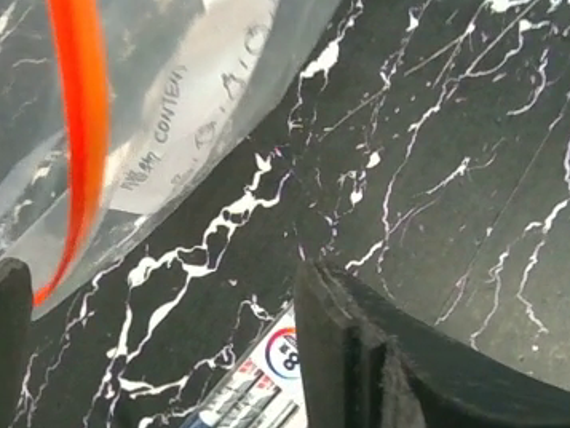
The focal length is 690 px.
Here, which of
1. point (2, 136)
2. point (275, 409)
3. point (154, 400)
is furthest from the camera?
point (2, 136)

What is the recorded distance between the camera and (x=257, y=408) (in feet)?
1.166

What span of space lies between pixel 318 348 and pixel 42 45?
40.2 centimetres

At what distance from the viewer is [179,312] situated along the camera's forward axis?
390 mm

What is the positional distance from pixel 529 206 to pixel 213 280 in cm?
16.8

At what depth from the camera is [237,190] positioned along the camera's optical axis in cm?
39.9

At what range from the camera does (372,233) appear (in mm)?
374

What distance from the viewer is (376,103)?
0.391 m

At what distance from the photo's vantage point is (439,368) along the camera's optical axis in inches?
3.44

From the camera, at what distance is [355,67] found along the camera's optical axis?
15.71 inches

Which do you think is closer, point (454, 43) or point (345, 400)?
point (345, 400)

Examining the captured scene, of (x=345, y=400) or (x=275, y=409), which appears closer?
(x=345, y=400)

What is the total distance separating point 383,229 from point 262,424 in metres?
0.118

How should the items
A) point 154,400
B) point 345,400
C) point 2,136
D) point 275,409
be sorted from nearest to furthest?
1. point 345,400
2. point 275,409
3. point 154,400
4. point 2,136

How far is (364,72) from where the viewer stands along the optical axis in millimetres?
397

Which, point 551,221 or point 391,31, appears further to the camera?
point 391,31

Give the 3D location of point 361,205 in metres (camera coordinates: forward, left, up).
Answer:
(0.379, -0.039, 0.005)

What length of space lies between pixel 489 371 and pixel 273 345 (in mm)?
276

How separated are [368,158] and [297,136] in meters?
0.042

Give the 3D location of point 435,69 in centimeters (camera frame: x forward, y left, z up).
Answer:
(38.7, -8.0, 7.9)

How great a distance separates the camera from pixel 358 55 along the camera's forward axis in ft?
1.314

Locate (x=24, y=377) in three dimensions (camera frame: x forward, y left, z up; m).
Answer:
(0.404, 0.157, -0.099)

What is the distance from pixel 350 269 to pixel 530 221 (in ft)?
0.298
